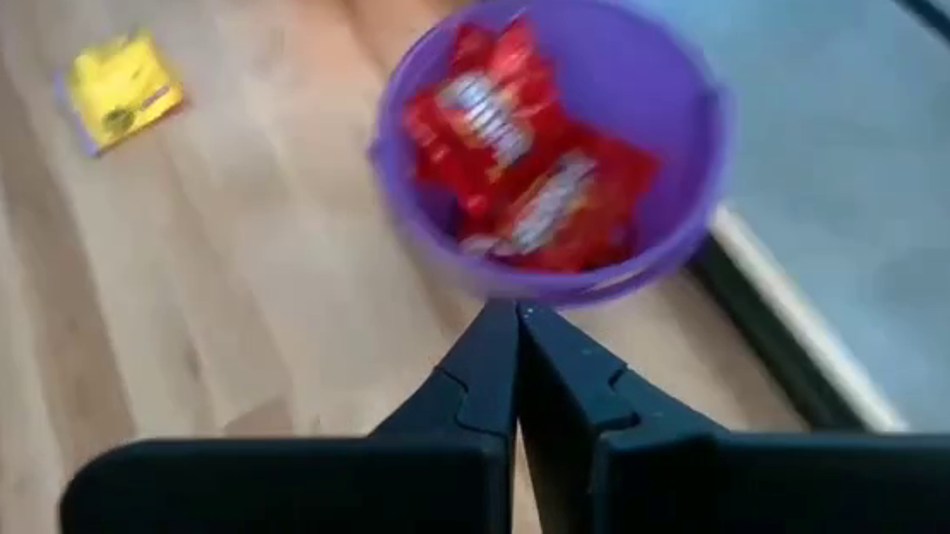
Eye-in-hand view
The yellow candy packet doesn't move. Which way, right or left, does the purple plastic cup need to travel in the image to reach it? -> Left
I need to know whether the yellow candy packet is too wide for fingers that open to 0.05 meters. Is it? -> Yes
